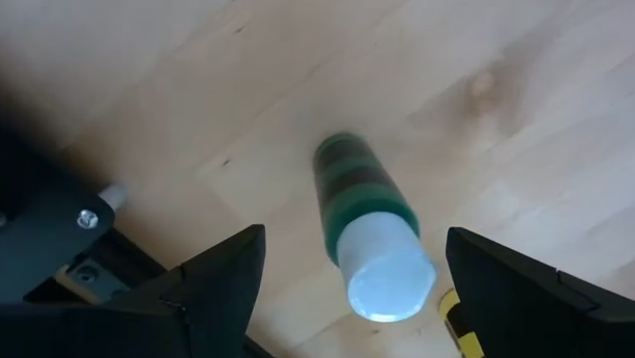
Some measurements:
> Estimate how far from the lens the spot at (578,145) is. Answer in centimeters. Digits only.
19.1
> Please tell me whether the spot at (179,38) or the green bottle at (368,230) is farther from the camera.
spot at (179,38)
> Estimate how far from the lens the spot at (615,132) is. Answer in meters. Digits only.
0.190
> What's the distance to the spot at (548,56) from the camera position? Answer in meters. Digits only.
0.170
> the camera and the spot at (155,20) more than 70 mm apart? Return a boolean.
True
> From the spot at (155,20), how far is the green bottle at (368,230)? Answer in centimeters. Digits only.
13.2
